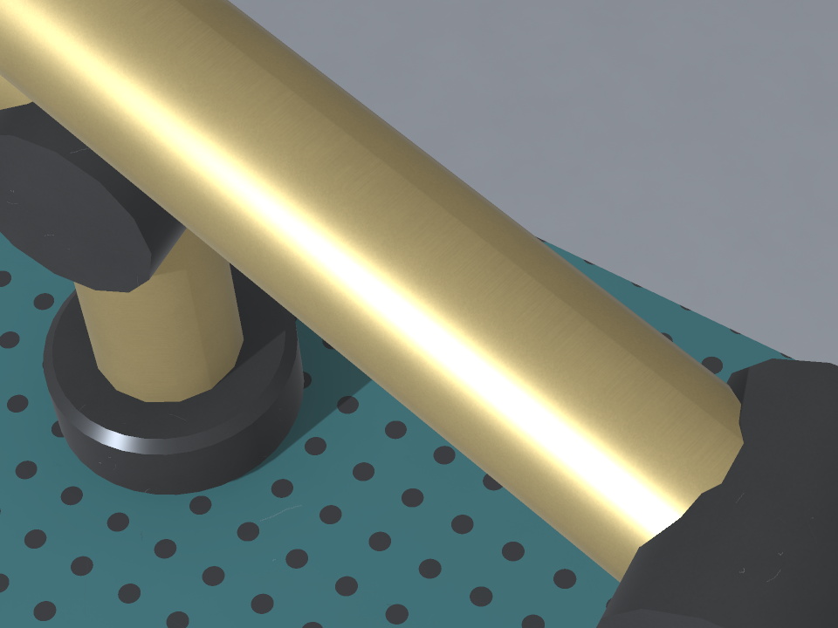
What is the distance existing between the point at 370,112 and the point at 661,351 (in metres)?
0.104

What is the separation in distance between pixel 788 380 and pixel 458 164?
1300 mm

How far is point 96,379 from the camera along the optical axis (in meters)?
0.832

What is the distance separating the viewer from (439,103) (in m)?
1.885

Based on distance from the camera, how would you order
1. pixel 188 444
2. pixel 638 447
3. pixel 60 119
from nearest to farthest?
1. pixel 638 447
2. pixel 60 119
3. pixel 188 444

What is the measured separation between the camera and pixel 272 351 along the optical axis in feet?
2.740

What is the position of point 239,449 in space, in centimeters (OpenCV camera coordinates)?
(-6.4, 4.9, 82.8)

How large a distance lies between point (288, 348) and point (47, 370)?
0.287ft

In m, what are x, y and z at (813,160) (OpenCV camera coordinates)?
(0.312, -0.121, 1.831)

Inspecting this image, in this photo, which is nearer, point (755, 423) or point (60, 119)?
point (755, 423)

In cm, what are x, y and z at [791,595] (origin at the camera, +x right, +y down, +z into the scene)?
(8.3, 6.3, 51.6)

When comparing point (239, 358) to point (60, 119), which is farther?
point (239, 358)

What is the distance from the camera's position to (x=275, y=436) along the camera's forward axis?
33.13 inches

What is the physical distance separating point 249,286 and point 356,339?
27.6 cm

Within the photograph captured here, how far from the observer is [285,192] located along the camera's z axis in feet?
1.910

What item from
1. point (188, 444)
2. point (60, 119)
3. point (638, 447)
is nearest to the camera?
point (638, 447)

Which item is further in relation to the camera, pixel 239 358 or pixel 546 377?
pixel 239 358

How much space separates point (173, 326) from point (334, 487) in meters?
0.094

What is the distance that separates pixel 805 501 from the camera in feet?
1.739

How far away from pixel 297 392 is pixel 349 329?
0.271 metres

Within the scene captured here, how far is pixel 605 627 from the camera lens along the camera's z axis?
1.769ft

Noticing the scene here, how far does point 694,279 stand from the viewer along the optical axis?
1768 millimetres

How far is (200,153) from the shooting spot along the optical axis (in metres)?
0.592
